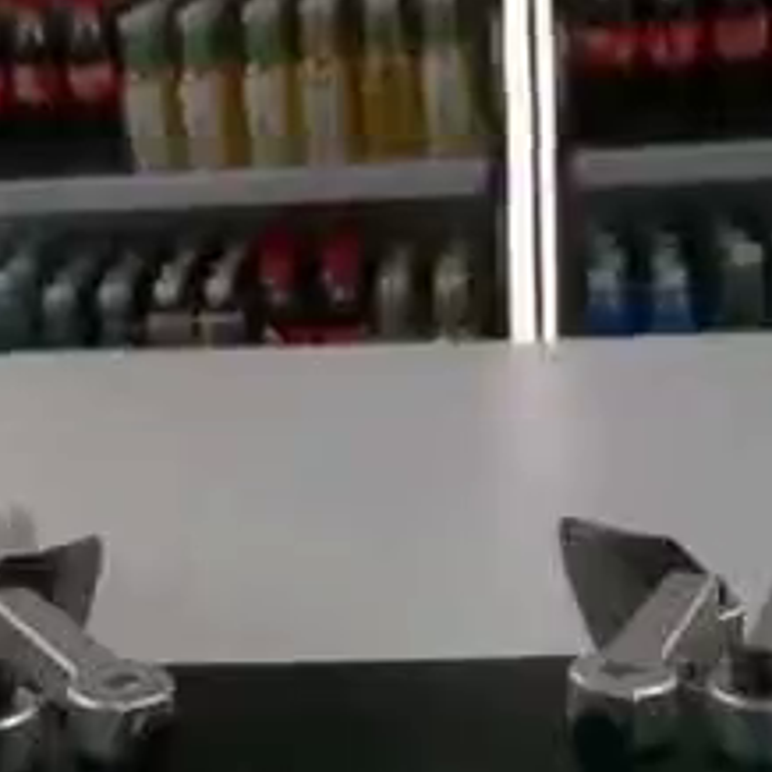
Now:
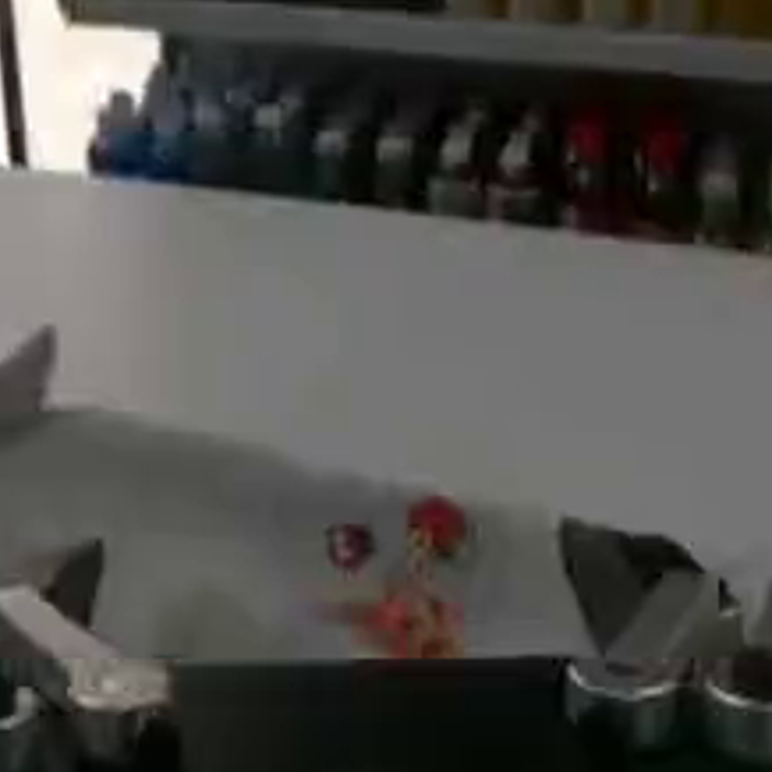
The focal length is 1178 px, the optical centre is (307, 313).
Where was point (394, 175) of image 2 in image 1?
[117, 317]
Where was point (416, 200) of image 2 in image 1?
[137, 337]
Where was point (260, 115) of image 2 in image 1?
out of view
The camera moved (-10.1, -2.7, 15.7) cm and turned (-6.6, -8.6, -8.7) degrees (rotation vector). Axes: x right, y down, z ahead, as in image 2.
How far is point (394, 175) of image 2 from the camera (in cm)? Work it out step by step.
Match in image 1: (117, 317)
Lens distortion: small
With the camera's turn undone = (117, 317) rotated by (6.6, 8.6, 8.7) degrees = (306, 166)
Parallax in x = 306 − 394 = -88 px
Pixels from centre = 306 − 307 = -1 px
Depth = (focal length × move right − pixels from centre × move ahead) ÷ parallax = (1178 × (-10.1) − (-1) × 15.7) ÷ (-88) = (-11897.8 − (-15.7)) ÷ (-88) = -11882.1 ÷ (-88) = 135.0 cm
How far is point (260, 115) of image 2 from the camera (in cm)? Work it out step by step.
Match in image 1: out of view, so can't triangulate
Depth by eye ≈ 139.5 cm
